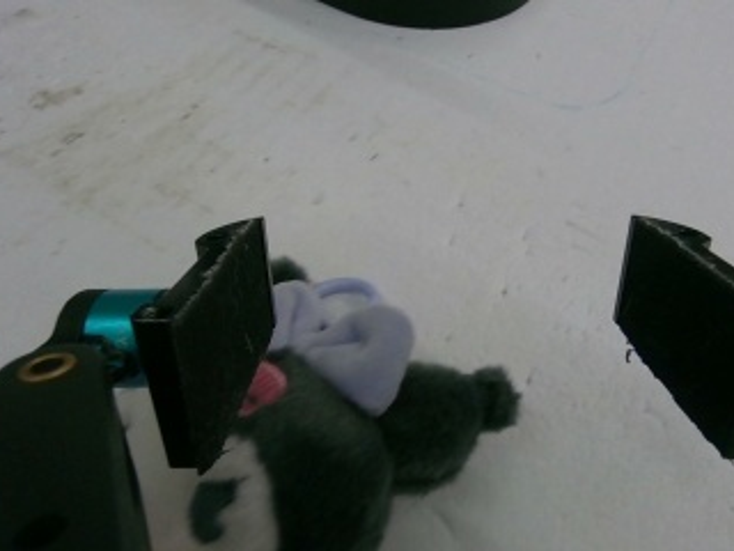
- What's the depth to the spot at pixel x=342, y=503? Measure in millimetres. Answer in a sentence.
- The estimated depth of the spot at pixel x=342, y=503 from the camera is 109 millimetres.
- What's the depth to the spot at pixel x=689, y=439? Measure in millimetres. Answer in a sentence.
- The estimated depth of the spot at pixel x=689, y=439 from the camera is 144 millimetres.
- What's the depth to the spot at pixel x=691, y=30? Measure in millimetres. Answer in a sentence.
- The estimated depth of the spot at pixel x=691, y=30 from the camera is 263 millimetres.
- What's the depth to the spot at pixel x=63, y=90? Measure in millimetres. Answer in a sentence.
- The estimated depth of the spot at pixel x=63, y=90 from the camera is 236 millimetres.
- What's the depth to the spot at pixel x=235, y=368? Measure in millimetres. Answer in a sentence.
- The estimated depth of the spot at pixel x=235, y=368 from the camera is 92 millimetres.
